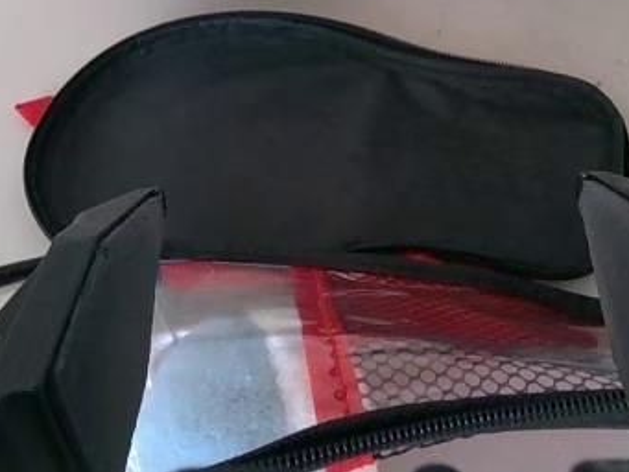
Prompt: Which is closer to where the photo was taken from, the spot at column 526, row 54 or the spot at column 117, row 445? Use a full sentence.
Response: In the comparison between the spot at column 526, row 54 and the spot at column 117, row 445, the closer to the camera is the spot at column 117, row 445.

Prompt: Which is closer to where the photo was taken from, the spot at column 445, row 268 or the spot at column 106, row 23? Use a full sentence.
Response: In the comparison between the spot at column 445, row 268 and the spot at column 106, row 23, the closer to the camera is the spot at column 445, row 268.

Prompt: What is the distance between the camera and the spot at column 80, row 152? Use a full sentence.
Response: The spot at column 80, row 152 has a depth from the camera of 33 cm.

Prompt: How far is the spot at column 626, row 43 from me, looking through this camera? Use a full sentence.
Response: The camera is separated from the spot at column 626, row 43 by 34 cm.

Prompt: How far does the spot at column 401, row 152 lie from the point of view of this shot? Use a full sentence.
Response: The camera sees the spot at column 401, row 152 at a depth of 31 cm.

